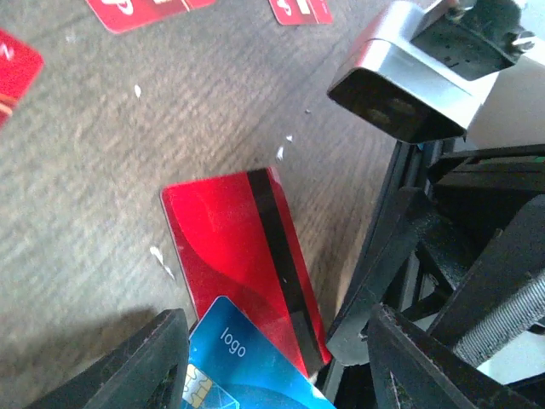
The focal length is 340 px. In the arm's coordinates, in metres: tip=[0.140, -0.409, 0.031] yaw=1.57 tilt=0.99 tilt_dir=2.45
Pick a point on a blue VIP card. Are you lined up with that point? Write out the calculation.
Blue VIP card: pixel (237, 371)
Where the gripper would land if lowered vertically: (228, 325)
Error right in the picture: about 0.004 m
Error up in the picture: about -0.015 m
Picture right, in the arm's axes = (cos(yaw), sin(yaw)) = (cos(1.57), sin(1.57)) = (0.001, 1.000)
Picture up, in the arm's axes = (-sin(yaw), cos(yaw)) = (-1.000, 0.001)
Move = error right * picture right + error up * picture up = 0.004 * (0.001, 1.000) + (-0.015) * (-1.000, 0.001) = (0.015, 0.004) m
New position = tip + move = (0.140, -0.409) + (0.015, 0.004) = (0.155, -0.405) m
Distance to move = sqrt(0.015^2 + 0.004^2) = 0.016 m
Lined up (within 0.02 m)? 0.016 < 0.02, so yes
